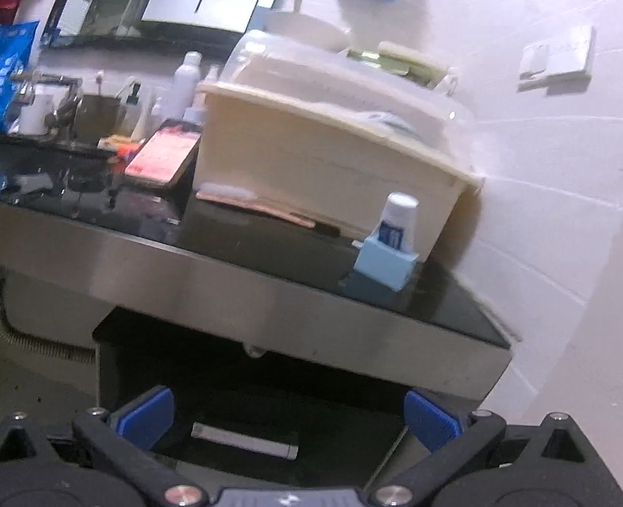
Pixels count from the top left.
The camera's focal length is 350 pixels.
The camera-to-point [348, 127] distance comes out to 0.391m.
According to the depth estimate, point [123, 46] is 0.610m from the camera.
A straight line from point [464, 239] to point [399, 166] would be 0.167m long.
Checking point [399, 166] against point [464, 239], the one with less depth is point [399, 166].
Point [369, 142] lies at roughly 0.415m from the camera.
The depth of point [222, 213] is 0.386m.
